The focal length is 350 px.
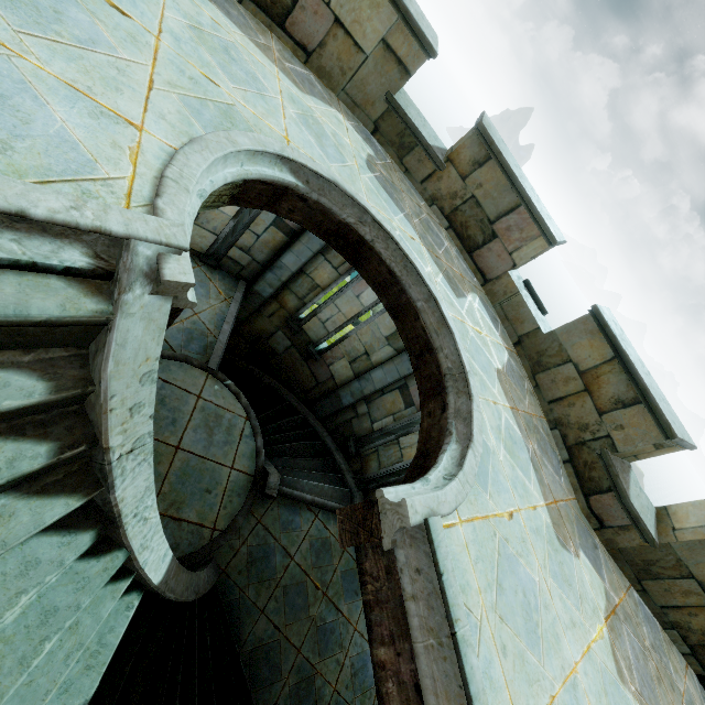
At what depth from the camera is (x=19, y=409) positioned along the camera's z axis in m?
1.59

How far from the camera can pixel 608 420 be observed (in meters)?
5.20

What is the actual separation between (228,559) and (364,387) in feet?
14.6

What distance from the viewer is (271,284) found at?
8.43 metres

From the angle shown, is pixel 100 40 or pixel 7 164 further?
pixel 100 40

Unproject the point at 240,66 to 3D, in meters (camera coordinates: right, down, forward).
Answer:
(-1.14, -2.91, 3.59)

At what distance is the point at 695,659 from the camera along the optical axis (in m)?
5.25

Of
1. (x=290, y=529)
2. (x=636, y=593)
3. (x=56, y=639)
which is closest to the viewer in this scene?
(x=56, y=639)

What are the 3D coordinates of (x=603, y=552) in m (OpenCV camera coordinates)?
(3.45, 2.76, 4.86)

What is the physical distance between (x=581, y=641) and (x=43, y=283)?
4.88 m

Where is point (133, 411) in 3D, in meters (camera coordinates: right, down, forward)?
(-1.22, 0.33, 1.96)

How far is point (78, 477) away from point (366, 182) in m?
4.43

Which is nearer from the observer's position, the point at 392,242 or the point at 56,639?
the point at 56,639

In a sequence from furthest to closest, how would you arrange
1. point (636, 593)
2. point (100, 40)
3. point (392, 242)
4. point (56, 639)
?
point (636, 593) > point (392, 242) > point (100, 40) > point (56, 639)

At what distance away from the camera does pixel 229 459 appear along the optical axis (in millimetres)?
6371

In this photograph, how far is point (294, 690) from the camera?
5.45 m

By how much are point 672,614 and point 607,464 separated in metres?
2.41

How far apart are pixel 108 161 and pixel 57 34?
3.00 ft

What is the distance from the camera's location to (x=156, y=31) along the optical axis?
2.79 meters

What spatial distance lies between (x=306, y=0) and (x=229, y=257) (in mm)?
4773

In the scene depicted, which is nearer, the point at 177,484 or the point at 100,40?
the point at 100,40

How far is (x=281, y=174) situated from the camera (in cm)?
342

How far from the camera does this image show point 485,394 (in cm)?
435
